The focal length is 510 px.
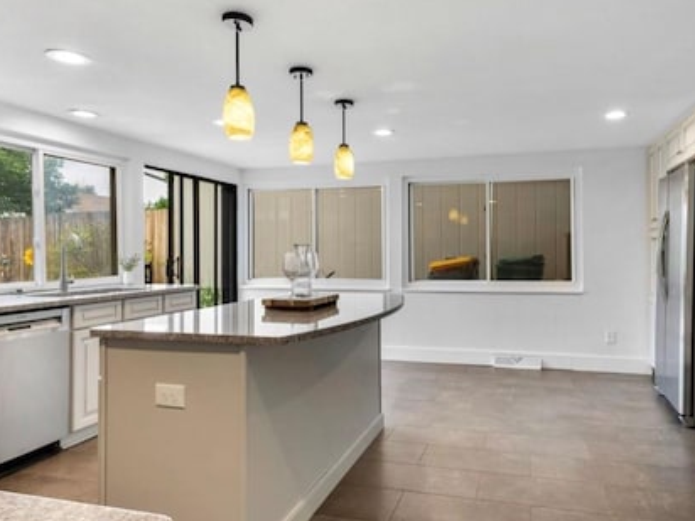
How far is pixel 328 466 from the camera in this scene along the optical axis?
107 inches

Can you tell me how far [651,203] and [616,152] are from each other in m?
0.64

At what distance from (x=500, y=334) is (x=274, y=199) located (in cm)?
324

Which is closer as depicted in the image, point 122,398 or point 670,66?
point 122,398

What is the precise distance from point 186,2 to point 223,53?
0.54m

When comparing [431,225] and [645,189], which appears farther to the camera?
[431,225]

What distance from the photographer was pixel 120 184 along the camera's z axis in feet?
15.8

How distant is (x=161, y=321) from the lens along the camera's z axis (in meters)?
2.30

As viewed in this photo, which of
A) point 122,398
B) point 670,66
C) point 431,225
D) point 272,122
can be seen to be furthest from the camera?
point 431,225

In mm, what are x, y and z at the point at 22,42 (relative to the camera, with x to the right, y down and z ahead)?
(-1600, -1084, 2696)

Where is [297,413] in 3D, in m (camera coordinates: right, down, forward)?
(-0.22, 0.70, 2.36)

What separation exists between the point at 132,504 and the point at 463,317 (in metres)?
4.10

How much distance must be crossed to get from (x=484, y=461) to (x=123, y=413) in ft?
6.62

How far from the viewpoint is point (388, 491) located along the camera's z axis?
2689 mm

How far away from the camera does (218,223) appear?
6.40m

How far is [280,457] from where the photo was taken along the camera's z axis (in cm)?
221

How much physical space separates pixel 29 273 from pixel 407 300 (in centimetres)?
354

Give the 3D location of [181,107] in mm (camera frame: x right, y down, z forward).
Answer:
(-1171, -1099, 3773)

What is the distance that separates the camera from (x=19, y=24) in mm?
2481

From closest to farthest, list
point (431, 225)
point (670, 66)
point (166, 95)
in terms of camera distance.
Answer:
point (670, 66) < point (166, 95) < point (431, 225)

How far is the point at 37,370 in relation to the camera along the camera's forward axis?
3264mm

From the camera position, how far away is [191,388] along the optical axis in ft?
6.59
